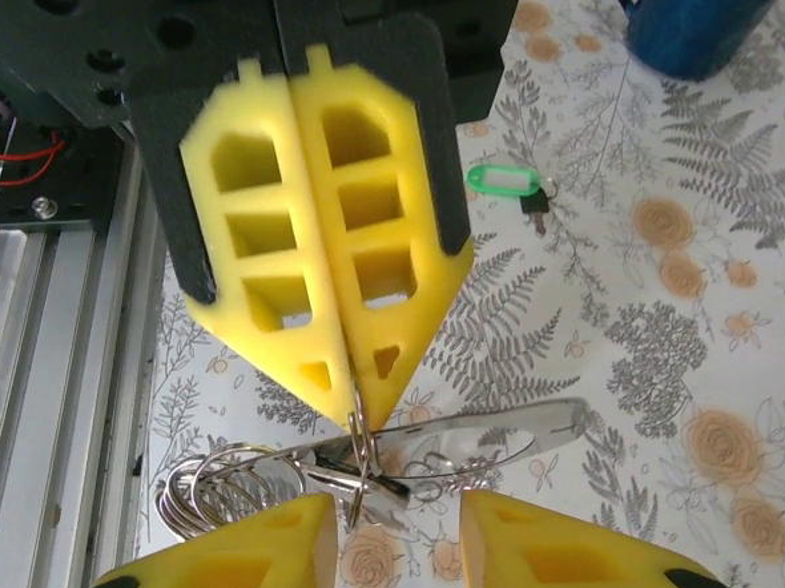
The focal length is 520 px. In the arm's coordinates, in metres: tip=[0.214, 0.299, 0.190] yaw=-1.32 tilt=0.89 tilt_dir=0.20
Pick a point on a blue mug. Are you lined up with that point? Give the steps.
Blue mug: pixel (688, 32)
Where the gripper would land if it went straight down: (375, 551)
Gap right in the picture ≈ 0.221 m
Gap up in the picture ≈ 0.330 m
Picture right, in the arm's axes = (cos(yaw), sin(yaw)) = (cos(-1.32), sin(-1.32)) = (0.248, -0.969)
Picture up, in the arm's axes = (-sin(yaw), cos(yaw)) = (0.969, 0.248)
Move = gap right * picture right + gap up * picture up = 0.221 * (0.248, -0.969) + 0.330 * (0.969, 0.248) = (0.375, -0.132) m
Goal = tip + move = (0.214, 0.299) + (0.375, -0.132) = (0.589, 0.167) m
Distance to move = sqrt(0.375^2 + (-0.132)^2) = 0.398 m
Lined up (within 0.02 m)? 0.398 >= 0.02, so no
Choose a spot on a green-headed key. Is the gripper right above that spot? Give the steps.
Green-headed key: pixel (502, 177)
Where the gripper would land if it went straight down: (375, 551)
Gap right in the picture ≈ 0.084 m
Gap up in the picture ≈ 0.228 m
Picture right, in the arm's axes = (cos(yaw), sin(yaw)) = (cos(-1.32), sin(-1.32)) = (0.248, -0.969)
Picture up, in the arm's axes = (-sin(yaw), cos(yaw)) = (0.969, 0.248)
Move = gap right * picture right + gap up * picture up = 0.084 * (0.248, -0.969) + 0.228 * (0.969, 0.248) = (0.242, -0.025) m
Goal = tip + move = (0.214, 0.299) + (0.242, -0.025) = (0.456, 0.274) m
Distance to move = sqrt(0.242^2 + (-0.025)^2) = 0.243 m
Lined up (within 0.02 m)? 0.243 >= 0.02, so no
